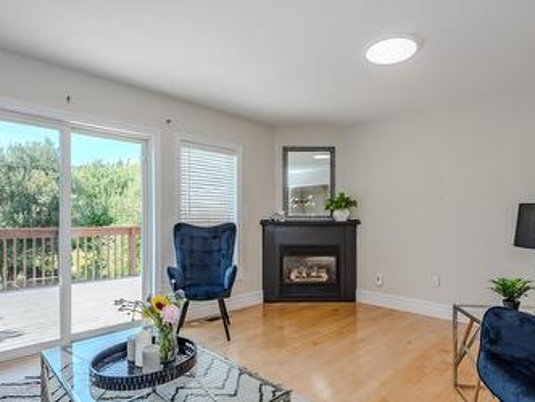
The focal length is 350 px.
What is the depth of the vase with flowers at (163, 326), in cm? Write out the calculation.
Edges: (172, 293), (163, 362)
True span ~ 31.9 cm
Apparent span = sqrt((172 - 163)**2 + (362 - 293)**2) = 70 px
Depth = focal length * true span / apparent span = 350 * 31.9 / 70 = 159.5 cm
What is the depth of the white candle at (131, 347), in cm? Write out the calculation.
Edges: (132, 334), (131, 363)
True span ~ 13.2 cm
Apparent span = sqrt((132 - 131)**2 + (363 - 334)**2) = 29 px
Depth = focal length * true span / apparent span = 350 * 13.2 / 29 = 159.3 cm
